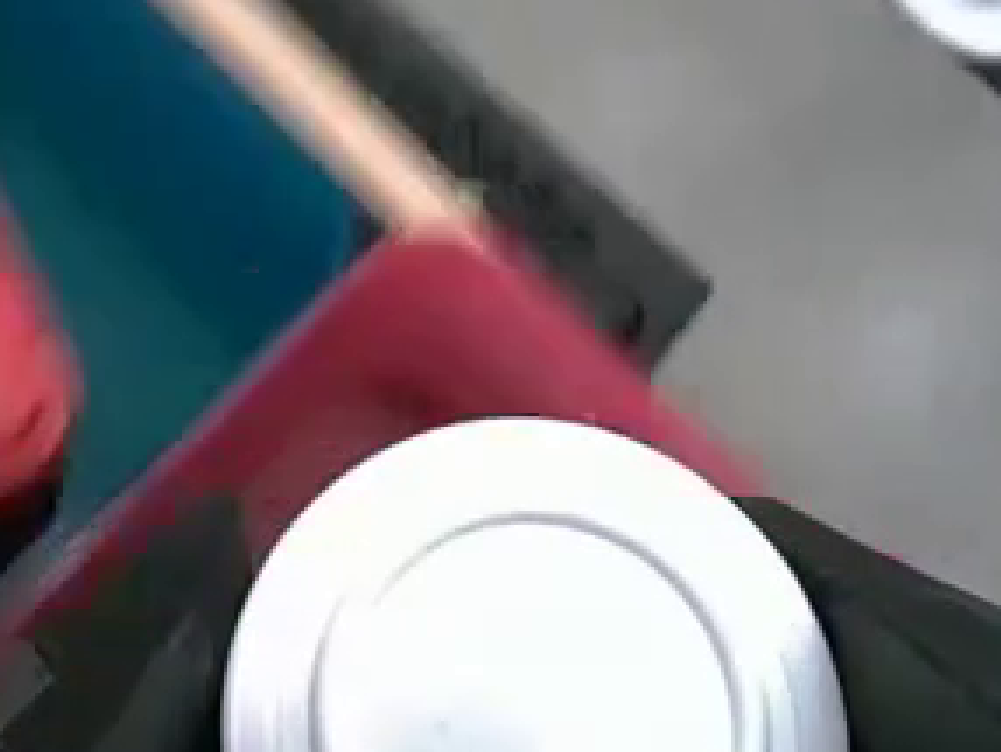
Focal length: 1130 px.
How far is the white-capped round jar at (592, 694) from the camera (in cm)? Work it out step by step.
True span ≈ 4.5 cm
Edges: (222, 694), (841, 694)
Span in the image = 841 - 222 = 619 px
Distance from the camera = focal length * true span / span in the image = 1130 * 4.5 / 619 = 8.2 cm
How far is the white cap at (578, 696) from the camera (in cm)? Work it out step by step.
True span ≈ 4.5 cm
Edges: (225, 696), (838, 696)
Span in the image = 838 - 225 = 613 px
Distance from the camera = focal length * true span / span in the image = 1130 * 4.5 / 613 = 8.3 cm
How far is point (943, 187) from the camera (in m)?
1.448
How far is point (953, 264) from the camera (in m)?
1.406
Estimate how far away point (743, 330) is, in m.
1.302
